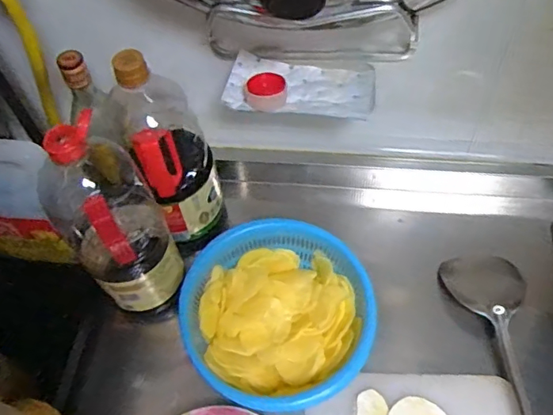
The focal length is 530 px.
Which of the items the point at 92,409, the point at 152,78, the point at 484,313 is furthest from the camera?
the point at 92,409

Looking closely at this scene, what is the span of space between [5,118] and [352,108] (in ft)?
1.278

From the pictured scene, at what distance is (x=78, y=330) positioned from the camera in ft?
2.110

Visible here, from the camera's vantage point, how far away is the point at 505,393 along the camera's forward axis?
59.5 centimetres

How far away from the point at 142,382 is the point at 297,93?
0.472 meters

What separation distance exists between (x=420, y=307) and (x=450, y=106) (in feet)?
1.694

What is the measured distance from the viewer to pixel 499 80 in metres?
0.646

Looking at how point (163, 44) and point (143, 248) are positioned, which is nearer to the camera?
point (143, 248)

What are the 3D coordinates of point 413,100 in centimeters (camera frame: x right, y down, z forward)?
(18.1, -14.3, 70.6)

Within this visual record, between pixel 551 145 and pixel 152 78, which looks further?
pixel 551 145

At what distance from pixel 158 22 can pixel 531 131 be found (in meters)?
0.525

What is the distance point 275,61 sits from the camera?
62.0 centimetres

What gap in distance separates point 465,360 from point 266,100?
0.742 m

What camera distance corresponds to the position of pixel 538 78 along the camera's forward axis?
2.090 feet

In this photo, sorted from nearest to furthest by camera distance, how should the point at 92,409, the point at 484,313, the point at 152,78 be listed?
1. the point at 152,78
2. the point at 484,313
3. the point at 92,409

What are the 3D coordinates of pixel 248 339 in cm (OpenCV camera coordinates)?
(-3.3, 15.7, 63.3)

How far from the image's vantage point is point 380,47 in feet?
1.954

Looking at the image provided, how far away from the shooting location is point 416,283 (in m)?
1.076

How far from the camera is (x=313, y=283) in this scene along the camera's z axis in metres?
0.655

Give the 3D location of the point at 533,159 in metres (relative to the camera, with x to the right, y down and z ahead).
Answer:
(0.343, -0.064, 0.710)

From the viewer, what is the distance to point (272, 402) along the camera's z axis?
0.549 m

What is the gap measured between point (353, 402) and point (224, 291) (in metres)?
0.197

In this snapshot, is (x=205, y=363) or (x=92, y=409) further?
(x=92, y=409)
